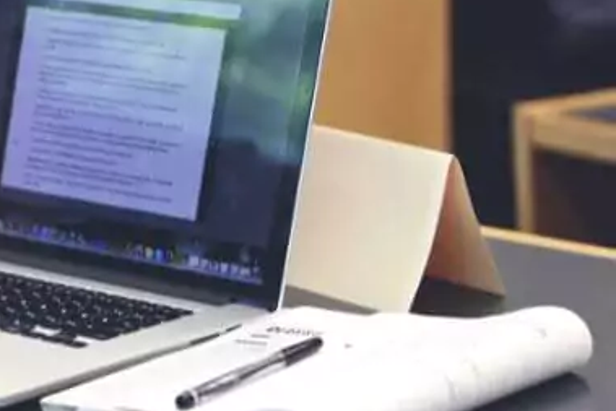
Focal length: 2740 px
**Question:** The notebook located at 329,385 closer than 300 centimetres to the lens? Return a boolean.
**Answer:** True

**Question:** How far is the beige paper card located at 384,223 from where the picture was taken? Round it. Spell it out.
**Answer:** One hundred seventy-six centimetres

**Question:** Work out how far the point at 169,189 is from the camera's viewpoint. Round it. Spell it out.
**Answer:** One hundred seventy-five centimetres

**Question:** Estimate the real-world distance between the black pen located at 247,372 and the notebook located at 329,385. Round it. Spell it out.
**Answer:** Eight centimetres

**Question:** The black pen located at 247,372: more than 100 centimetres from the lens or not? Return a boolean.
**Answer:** True

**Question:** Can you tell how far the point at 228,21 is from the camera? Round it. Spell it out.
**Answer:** One hundred seventy-three centimetres

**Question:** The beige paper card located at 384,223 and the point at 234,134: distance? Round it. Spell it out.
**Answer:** Twelve centimetres

